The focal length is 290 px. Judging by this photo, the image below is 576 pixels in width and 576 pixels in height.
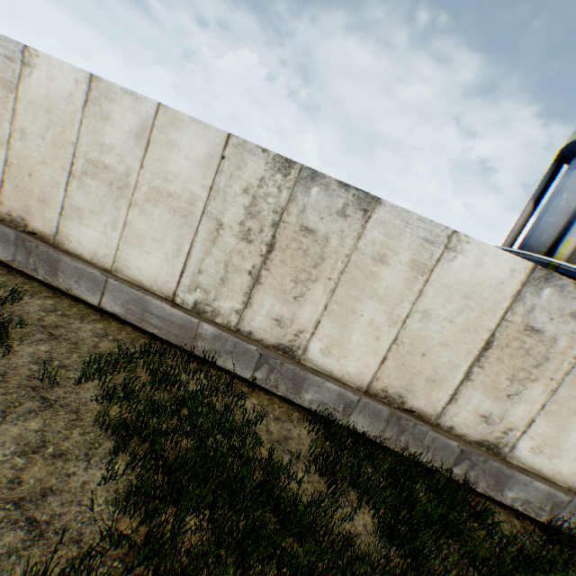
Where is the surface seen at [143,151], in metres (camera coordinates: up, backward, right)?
(2.21, -4.66, -2.34)

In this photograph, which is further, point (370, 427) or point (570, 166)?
point (570, 166)

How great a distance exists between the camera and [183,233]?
4.82 meters

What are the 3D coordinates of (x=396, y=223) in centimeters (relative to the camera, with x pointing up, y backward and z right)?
(96, -431, 162)

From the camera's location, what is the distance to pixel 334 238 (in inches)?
176

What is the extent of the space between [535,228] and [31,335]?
15039 millimetres

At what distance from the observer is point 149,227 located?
4883 millimetres

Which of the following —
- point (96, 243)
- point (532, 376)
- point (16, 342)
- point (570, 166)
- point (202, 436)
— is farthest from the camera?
point (570, 166)

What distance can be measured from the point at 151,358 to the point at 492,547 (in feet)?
18.9

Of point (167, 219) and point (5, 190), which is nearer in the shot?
point (167, 219)

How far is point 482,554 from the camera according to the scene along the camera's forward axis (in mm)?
3668

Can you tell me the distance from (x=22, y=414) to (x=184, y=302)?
247 centimetres

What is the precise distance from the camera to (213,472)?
314 cm

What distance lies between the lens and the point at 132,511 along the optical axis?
2684 millimetres

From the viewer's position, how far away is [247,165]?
4.47m

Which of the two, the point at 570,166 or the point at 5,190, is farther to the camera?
the point at 570,166

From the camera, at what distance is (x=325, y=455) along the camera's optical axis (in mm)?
4238

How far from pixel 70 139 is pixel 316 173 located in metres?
4.15

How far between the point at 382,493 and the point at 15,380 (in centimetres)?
476

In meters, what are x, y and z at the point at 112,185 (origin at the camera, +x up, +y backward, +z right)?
(1.72, -4.85, -2.96)

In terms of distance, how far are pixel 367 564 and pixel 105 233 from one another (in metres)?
5.79

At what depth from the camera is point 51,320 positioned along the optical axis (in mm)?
4664

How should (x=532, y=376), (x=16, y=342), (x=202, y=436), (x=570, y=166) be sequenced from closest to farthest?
1. (x=202, y=436)
2. (x=16, y=342)
3. (x=532, y=376)
4. (x=570, y=166)
